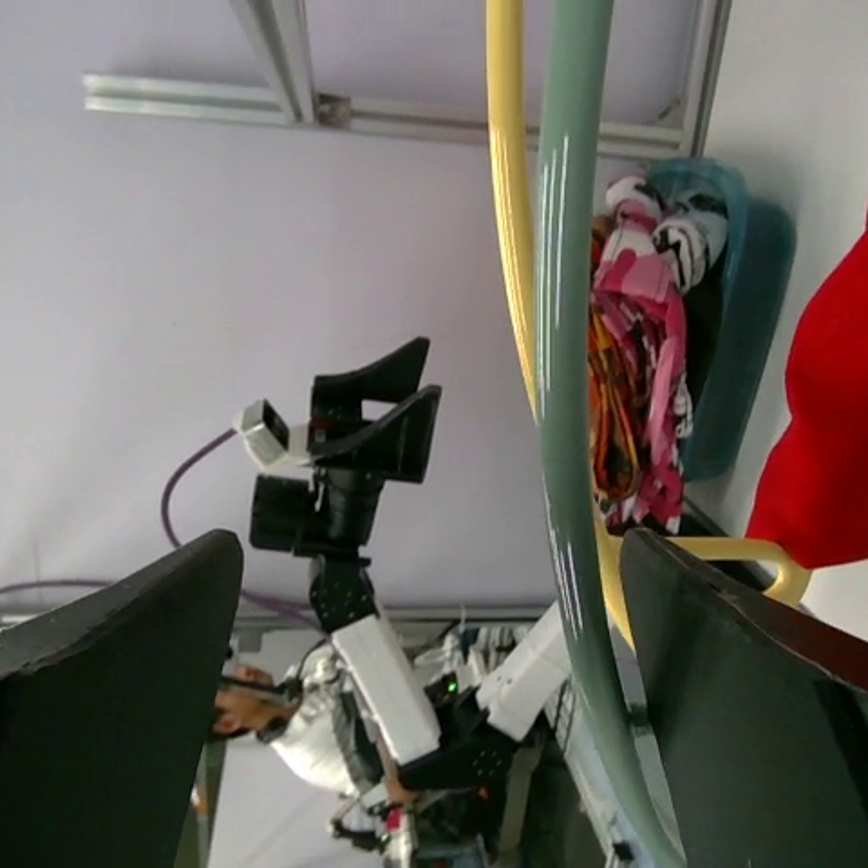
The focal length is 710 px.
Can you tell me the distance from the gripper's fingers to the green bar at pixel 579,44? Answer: ~9.4 centimeters.
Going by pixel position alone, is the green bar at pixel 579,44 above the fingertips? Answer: Yes.
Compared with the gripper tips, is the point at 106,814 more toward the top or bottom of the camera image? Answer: Bottom.
